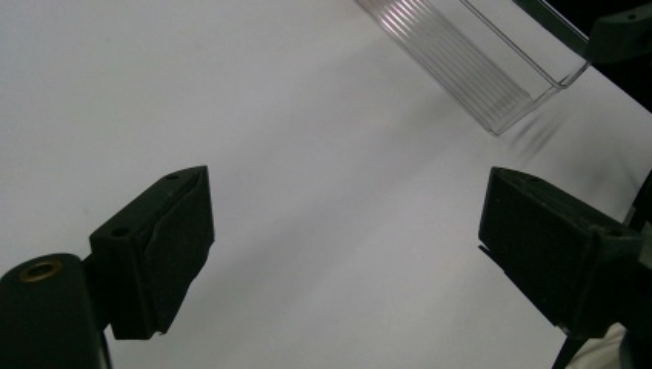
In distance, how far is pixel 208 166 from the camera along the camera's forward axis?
0.753ft

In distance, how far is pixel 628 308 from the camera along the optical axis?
2.57 inches

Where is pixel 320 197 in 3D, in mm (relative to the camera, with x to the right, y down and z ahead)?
(-4, 9, 243)

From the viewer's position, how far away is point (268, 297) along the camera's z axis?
0.20 m

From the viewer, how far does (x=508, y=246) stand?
88 millimetres

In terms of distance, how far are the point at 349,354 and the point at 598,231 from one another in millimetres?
170

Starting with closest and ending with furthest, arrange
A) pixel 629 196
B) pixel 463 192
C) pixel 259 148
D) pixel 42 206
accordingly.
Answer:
pixel 42 206 < pixel 259 148 < pixel 463 192 < pixel 629 196

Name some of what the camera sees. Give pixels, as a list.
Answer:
- clear tray [492,69]

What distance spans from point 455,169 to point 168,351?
0.823ft

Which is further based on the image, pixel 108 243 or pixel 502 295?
pixel 502 295

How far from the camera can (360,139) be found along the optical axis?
27.7 cm

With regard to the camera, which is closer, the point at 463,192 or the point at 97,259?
the point at 97,259

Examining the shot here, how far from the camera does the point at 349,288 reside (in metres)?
0.22

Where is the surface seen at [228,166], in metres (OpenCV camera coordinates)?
(-0.068, -0.013, 0.234)

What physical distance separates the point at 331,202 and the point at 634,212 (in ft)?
1.04

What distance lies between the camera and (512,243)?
0.282 ft

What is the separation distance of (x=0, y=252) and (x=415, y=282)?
0.804 ft

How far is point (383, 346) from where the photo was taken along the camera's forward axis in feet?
0.69
